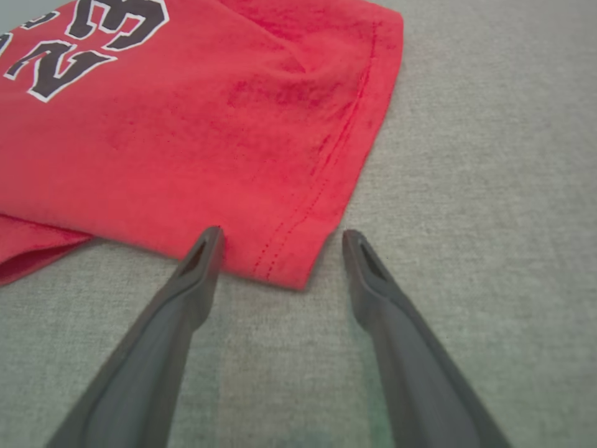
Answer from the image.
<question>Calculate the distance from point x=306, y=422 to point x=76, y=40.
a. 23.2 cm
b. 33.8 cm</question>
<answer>a.</answer>
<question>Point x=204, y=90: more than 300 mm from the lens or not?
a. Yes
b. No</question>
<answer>b.</answer>
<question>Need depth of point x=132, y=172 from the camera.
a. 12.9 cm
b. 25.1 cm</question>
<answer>a.</answer>
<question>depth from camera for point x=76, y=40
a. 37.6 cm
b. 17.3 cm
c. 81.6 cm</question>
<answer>b.</answer>
